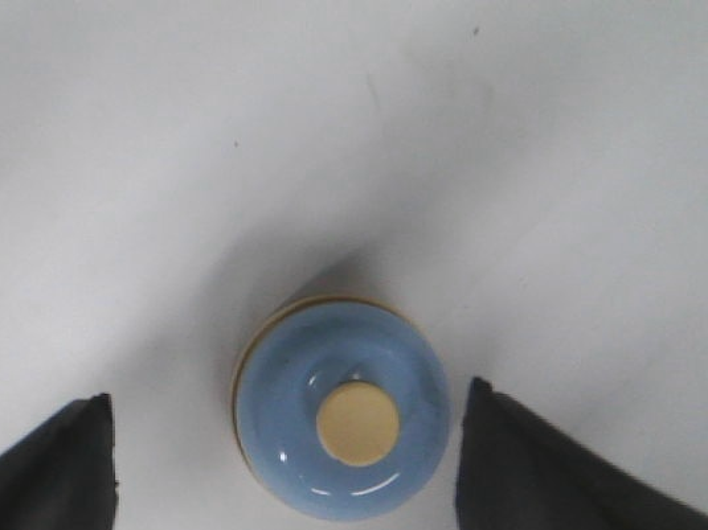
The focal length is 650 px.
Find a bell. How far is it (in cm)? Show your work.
Position in the image: (340, 411)
Endpoints: (340, 296), (340, 520)
Span in the image = 520 − 296 = 224 px
True span ≈ 6.0 cm
Distance = focal length × true span ÷ span in the image = 650 × 6.0 ÷ 224 = 17.4 cm
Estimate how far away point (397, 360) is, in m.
0.17
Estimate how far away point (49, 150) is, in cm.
19.6
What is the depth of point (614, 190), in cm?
20.2
